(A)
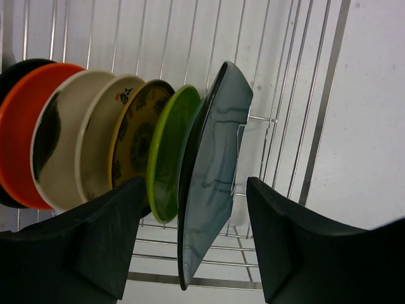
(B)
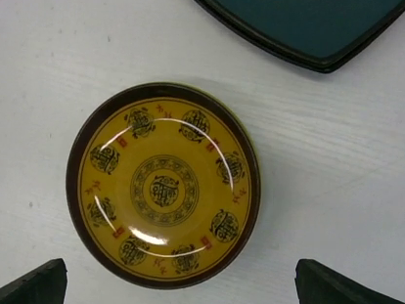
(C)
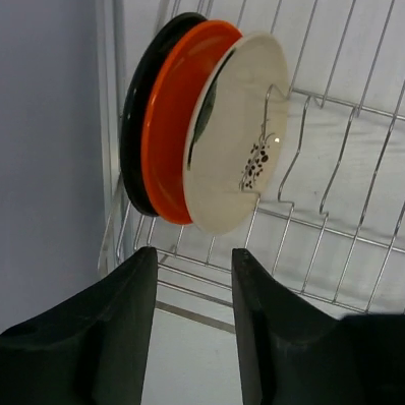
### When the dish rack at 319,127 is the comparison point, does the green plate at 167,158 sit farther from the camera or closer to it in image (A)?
closer

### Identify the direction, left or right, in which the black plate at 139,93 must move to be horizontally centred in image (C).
right

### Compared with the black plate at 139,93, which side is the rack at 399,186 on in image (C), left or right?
right

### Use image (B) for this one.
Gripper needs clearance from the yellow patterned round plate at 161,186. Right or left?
right

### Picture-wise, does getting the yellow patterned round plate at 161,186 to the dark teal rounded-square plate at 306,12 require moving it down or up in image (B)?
up

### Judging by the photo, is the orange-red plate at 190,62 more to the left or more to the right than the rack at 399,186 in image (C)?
left

